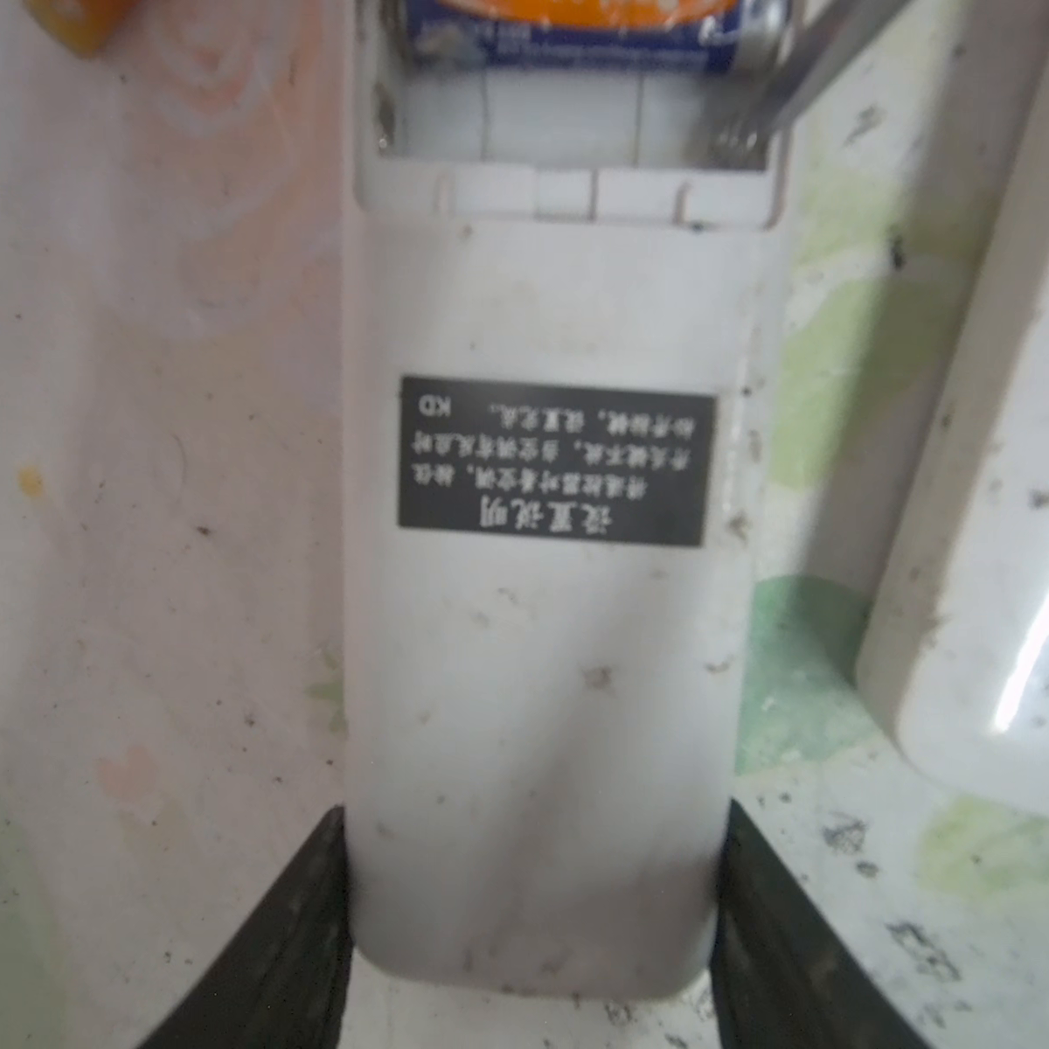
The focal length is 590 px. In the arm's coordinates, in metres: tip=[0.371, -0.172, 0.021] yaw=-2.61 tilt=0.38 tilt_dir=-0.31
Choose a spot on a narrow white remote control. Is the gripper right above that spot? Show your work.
Narrow white remote control: at (550, 637)
Spot straight below the gripper: (527, 845)
Error right in the image ≈ 0.006 m
Error up in the image ≈ 0.038 m
Image right, in the arm's axes = (cos(yaw), sin(yaw)) = (cos(-2.61), sin(-2.61)) = (-0.862, -0.507)
Image up, in the arm's axes = (-sin(yaw), cos(yaw)) = (0.507, -0.862)
Move = error right × image right + error up × image up = 0.006 × (-0.862, -0.507) + 0.038 × (0.507, -0.862) = (0.014, -0.036) m
New position = tip + move = (0.371, -0.172) + (0.014, -0.036) = (0.385, -0.208) m
Length of the move = √(0.014² + (-0.036)²) = 0.039 m
Lined up (within 0.02 m)? 0.039 ≥ 0.02, so no
